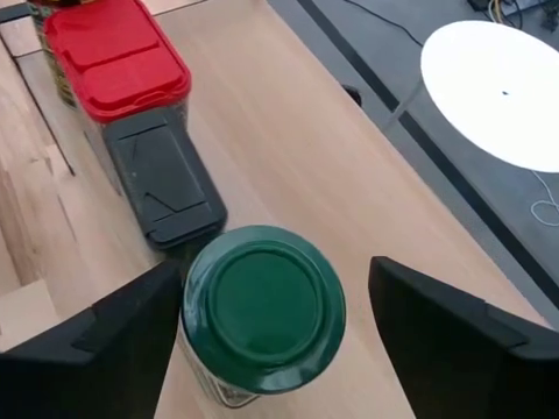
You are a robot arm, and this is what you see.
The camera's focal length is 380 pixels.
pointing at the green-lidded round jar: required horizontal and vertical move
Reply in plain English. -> Jog 0.2 inches left and 0.1 inches down.
